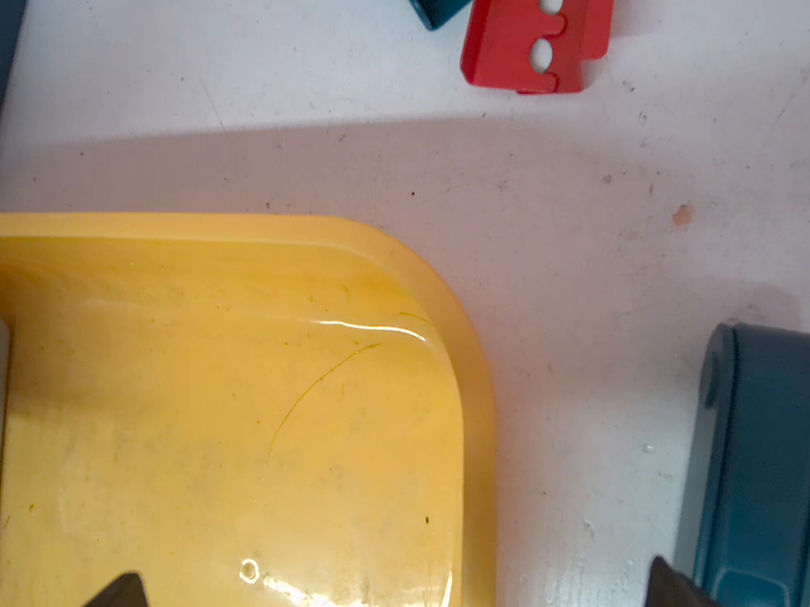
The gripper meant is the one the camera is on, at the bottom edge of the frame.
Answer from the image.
Q1. does the gripper's pointing line pass within 40 mm of the yellow plastic tray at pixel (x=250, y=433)
A: Yes
B: No
A1. B

Q2. How far does the TCP still need to travel forward to reach the level of the yellow plastic tray?
A: 70 mm
B: 115 mm
C: 43 mm
D: 189 mm
A2. B

